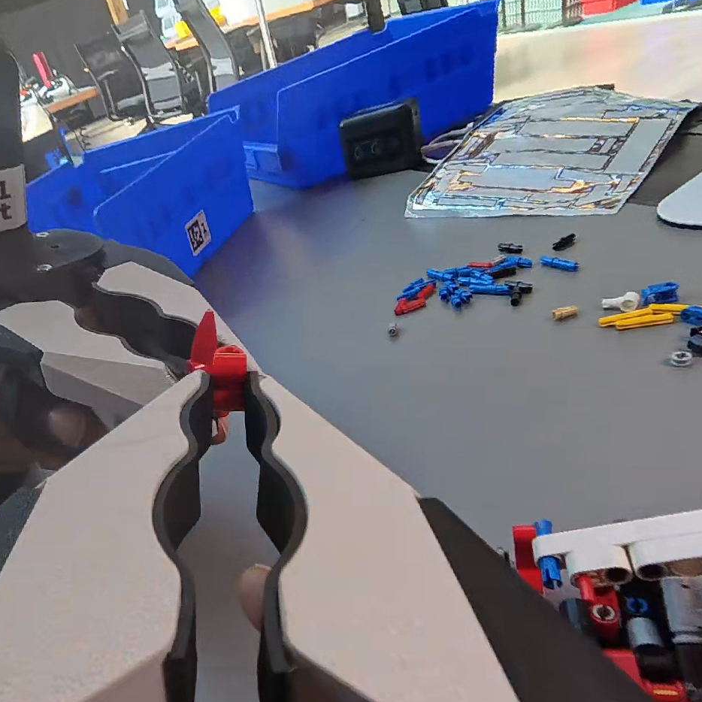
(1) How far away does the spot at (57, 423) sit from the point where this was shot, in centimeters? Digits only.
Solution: 21.1
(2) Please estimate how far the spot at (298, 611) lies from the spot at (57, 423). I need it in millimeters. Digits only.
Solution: 175
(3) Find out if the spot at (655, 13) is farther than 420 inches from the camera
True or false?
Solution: False.
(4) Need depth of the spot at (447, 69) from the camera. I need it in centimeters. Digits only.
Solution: 74.5
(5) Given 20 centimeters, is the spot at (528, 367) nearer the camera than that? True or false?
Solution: False.
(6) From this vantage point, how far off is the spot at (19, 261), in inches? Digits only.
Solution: 9.3
